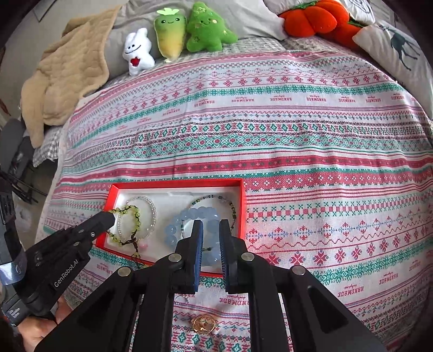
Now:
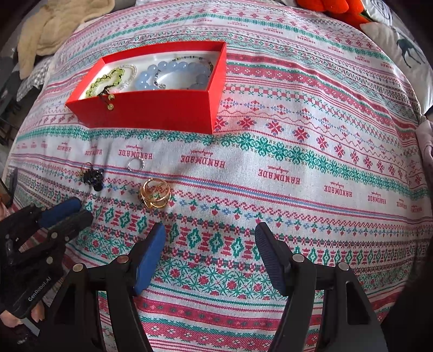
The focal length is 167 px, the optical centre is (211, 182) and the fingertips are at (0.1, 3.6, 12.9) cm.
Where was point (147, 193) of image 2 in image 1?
[196, 319]
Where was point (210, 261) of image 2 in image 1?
out of view
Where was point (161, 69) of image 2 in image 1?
[184, 219]
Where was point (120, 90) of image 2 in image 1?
[147, 238]
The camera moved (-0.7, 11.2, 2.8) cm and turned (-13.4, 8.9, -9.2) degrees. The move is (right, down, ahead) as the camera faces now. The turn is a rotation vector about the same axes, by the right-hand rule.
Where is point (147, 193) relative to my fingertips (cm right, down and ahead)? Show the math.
In image 1: (196, 319)
Lens distortion: too large to triangulate
Depth ~ 14.8 cm
Right of the camera ~ -6.0 cm
Down from the camera ~ 1.0 cm
From the fingertips = (right, down, depth) - fingertips = (-6.0, 1.0, 14.8) - (0.1, 3.6, 12.9) = (-6.1, -2.6, 1.9) cm
If I closed now, would that point be between the fingertips? no
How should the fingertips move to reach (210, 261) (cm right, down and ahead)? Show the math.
In image 1: out of view, so can't triangulate
Depth ~ 11.9 cm
Right of the camera ~ -0.1 cm
Down from the camera ~ 6.1 cm
From the fingertips = (right, down, depth) - fingertips = (-0.1, 6.1, 11.9) - (0.1, 3.6, 12.9) = (-0.2, 2.5, -1.0) cm
If I closed now, would that point be between the fingertips? no
